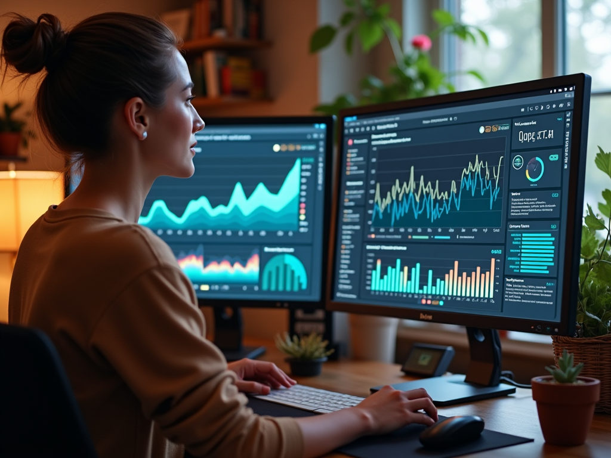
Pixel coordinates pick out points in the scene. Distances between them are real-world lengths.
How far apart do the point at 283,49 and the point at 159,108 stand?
5.92ft

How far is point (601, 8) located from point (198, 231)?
1434 mm

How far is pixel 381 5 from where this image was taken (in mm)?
2508

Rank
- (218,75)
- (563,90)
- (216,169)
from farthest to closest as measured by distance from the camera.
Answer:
(218,75) → (216,169) → (563,90)

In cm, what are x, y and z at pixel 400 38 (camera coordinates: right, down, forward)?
(35, -70, 252)

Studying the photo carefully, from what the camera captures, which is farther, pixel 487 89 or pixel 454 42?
pixel 454 42

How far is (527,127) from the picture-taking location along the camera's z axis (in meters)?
1.24

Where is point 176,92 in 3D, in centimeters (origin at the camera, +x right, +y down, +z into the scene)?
(-21, -22, 110)

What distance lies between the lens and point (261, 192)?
5.53 ft

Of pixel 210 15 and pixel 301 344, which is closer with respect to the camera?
pixel 301 344

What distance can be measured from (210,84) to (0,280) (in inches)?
49.9

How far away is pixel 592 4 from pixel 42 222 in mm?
1841

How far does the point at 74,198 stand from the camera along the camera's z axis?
104cm

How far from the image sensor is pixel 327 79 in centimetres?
262

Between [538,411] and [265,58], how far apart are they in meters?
2.17

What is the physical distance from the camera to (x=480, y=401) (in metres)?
1.29

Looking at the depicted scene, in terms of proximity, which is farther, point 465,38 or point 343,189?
point 465,38

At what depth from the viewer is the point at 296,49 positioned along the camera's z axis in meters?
2.71

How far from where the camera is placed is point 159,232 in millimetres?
1747

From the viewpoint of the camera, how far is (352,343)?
1.82 meters

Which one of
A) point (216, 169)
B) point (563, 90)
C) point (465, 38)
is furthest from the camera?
point (465, 38)

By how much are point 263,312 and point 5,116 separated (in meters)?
1.53

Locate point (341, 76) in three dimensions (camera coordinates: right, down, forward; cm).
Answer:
(14, -59, 266)
